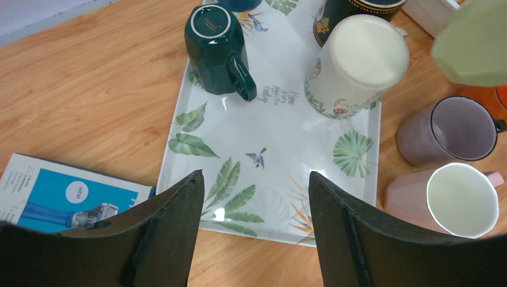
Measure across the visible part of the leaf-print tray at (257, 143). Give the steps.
Physical span ≈ 30.8 cm
Opposite edges: (177, 101), (379, 134)
Apparent span = √((379 - 177)² + (134 - 101)²) = 205 px
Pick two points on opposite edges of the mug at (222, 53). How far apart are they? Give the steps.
Physical span ≈ 7.3 cm
Opposite edges: (190, 62), (245, 48)
Apparent span = √((245 - 190)² + (62 - 48)²) = 57 px
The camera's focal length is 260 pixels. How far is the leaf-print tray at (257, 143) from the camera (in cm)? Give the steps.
Distance = focal length · physical span / apparent span = 260 · 30.8 / 205 = 39.1 cm
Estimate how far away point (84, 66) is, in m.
0.40
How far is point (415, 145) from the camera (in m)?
0.36
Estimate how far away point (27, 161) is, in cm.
33.4
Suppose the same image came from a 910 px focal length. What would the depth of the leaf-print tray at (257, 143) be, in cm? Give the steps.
Distance = focal length · physical span / apparent span = 910 · 30.8 / 205 = 136.7 cm
